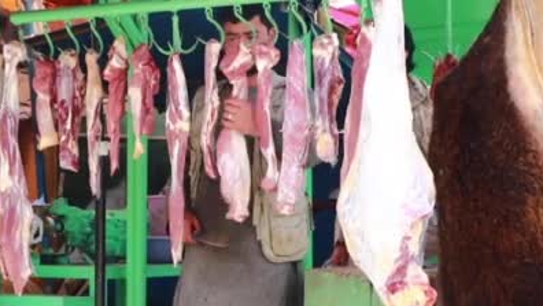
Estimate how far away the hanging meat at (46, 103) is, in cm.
367.8
